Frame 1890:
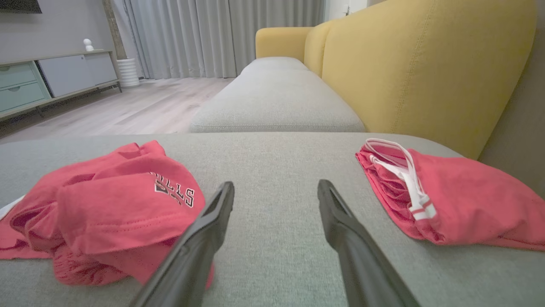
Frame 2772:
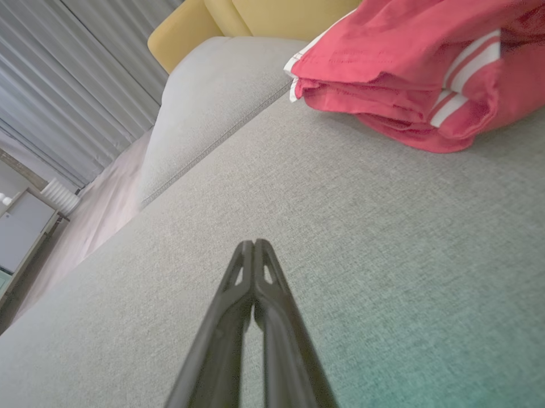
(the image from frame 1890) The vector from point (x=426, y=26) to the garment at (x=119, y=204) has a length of 65 cm.
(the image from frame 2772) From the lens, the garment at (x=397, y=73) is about 14 cm away.
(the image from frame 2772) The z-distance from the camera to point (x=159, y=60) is 255 cm.
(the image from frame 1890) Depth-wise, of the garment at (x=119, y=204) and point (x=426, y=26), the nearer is the garment at (x=119, y=204).
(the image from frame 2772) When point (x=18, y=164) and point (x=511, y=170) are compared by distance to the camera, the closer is point (x=511, y=170).
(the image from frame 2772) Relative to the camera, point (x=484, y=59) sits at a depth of 14 cm.
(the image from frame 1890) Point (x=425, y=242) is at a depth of 20 cm.
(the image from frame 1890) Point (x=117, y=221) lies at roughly 14 cm from the camera.
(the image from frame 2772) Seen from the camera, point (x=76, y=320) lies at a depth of 28 cm.
